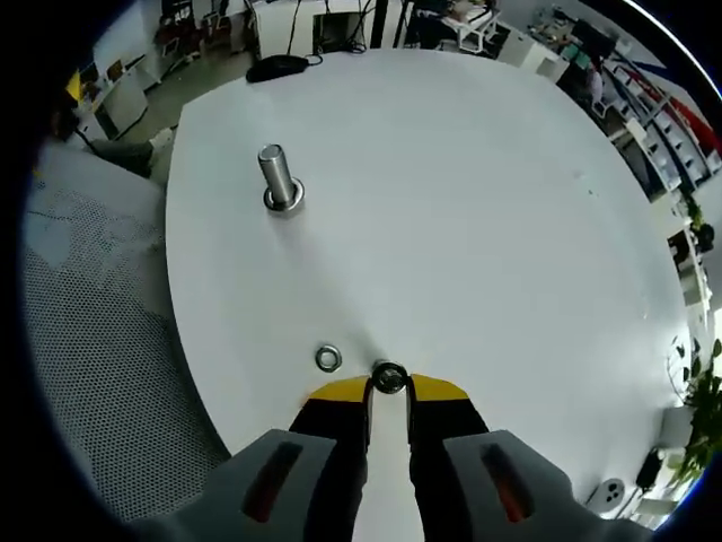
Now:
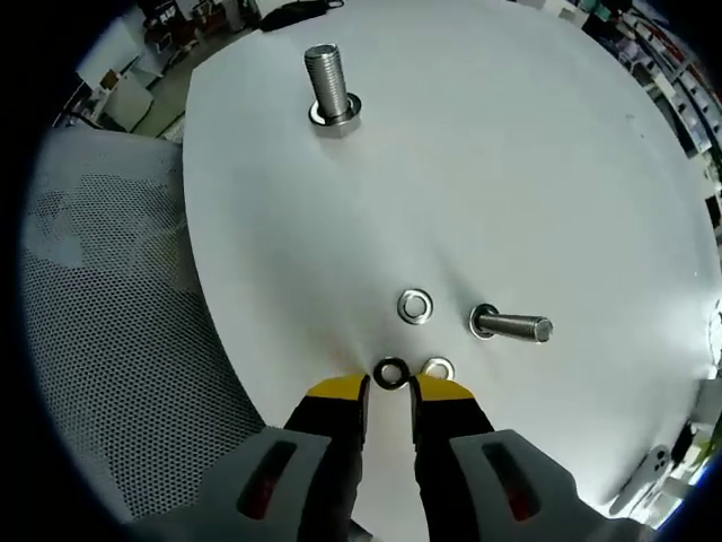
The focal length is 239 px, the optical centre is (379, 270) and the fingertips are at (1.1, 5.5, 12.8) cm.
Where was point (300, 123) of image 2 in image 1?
[259, 199]
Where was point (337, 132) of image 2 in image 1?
[285, 215]
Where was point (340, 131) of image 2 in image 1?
[286, 214]
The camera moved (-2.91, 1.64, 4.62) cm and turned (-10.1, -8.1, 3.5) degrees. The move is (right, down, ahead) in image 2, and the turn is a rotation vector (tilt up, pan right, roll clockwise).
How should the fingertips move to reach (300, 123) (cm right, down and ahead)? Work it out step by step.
Match in image 1: (259, 199)
Lens distortion: too large to triangulate
Depth by eye ~ 14.9 cm
Right of the camera ~ -6.0 cm
Down from the camera ~ -11.2 cm
From the fingertips = (right, down, depth) - fingertips = (-6.0, -11.2, 14.9) - (1.1, 5.5, 12.8) = (-7.1, -16.7, 2.1) cm
Would the fingertips close on that exact spot? no
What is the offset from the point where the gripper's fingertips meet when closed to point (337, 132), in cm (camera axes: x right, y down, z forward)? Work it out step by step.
Match in image 1: (285, 215)
Lens distortion: too large to triangulate
Depth by eye ~ 13.8 cm
Right of the camera ~ -2.8 cm
Down from the camera ~ -9.2 cm
From the fingertips = (right, down, depth) - fingertips = (-2.8, -9.2, 13.8) - (1.1, 5.5, 12.8) = (-3.9, -14.7, 1.0) cm
Would the fingertips close on that exact spot? no
